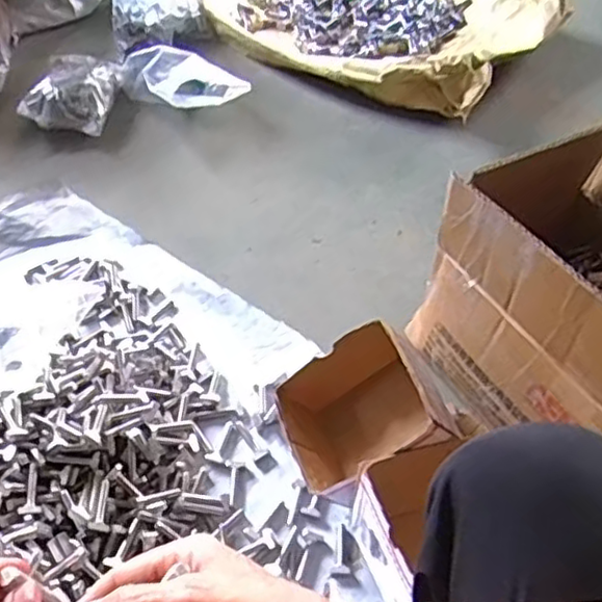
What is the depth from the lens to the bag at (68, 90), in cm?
117.3
